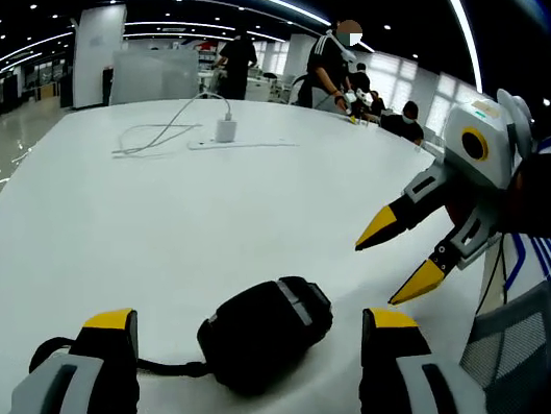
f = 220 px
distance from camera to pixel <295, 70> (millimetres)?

About 5190 mm

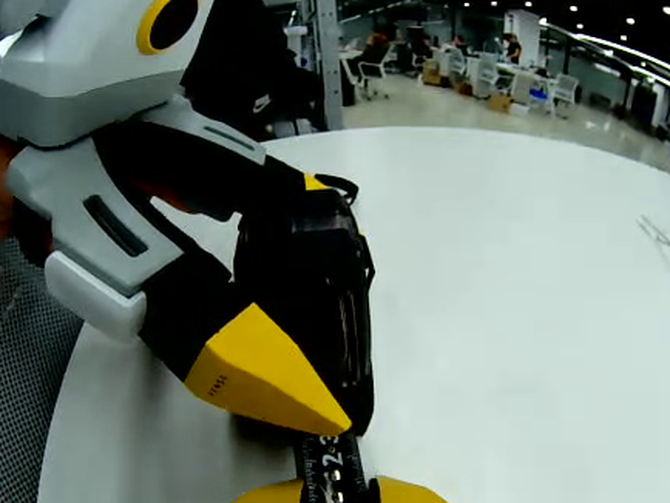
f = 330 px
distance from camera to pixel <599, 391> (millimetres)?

About 121 mm

